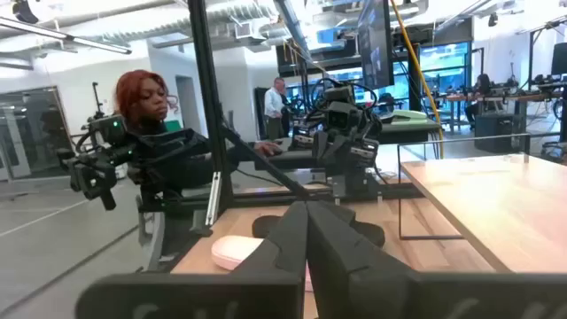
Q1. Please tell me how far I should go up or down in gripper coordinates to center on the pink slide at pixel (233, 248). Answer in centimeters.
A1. down 27.0

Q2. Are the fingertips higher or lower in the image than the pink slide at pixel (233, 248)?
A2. higher

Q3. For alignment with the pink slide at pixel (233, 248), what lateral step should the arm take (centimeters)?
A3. left 10.0

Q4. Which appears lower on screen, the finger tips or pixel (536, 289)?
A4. pixel (536, 289)

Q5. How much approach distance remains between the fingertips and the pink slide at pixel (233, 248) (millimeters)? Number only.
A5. 329

